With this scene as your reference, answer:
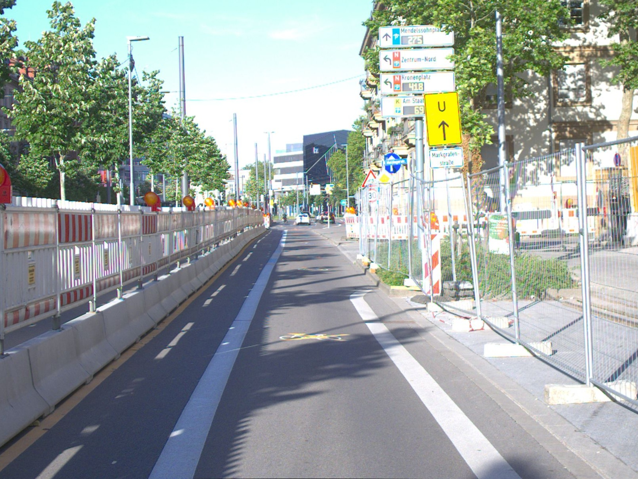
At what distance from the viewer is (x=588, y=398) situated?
10.7 m

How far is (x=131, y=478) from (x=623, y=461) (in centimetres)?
309

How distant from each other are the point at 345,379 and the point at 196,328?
6574 mm

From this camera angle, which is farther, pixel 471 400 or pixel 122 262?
pixel 122 262

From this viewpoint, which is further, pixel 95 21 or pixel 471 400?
pixel 95 21

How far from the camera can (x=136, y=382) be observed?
12.7 metres

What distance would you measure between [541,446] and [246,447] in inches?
78.8

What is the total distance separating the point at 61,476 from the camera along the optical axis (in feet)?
26.5

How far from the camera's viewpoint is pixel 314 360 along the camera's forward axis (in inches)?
585

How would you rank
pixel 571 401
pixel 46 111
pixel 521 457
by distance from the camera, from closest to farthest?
pixel 521 457
pixel 571 401
pixel 46 111

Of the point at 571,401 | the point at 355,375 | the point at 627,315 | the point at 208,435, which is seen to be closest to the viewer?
the point at 208,435

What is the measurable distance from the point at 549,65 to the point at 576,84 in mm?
7803

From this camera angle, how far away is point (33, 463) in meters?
8.64

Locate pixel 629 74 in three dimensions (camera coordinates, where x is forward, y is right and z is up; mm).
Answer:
(58549, 13258, 7007)

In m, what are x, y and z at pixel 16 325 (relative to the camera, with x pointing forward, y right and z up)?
(9.64, -2.14, -0.60)

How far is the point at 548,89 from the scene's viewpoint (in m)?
58.7

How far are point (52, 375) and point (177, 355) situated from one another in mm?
4784

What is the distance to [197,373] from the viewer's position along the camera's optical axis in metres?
13.5

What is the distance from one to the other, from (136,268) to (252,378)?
12.9 feet

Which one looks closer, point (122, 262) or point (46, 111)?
point (122, 262)

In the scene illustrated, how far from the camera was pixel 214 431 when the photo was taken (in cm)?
989

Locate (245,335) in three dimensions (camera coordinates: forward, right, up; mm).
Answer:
(17883, -957, -1247)

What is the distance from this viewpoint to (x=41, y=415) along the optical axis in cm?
973
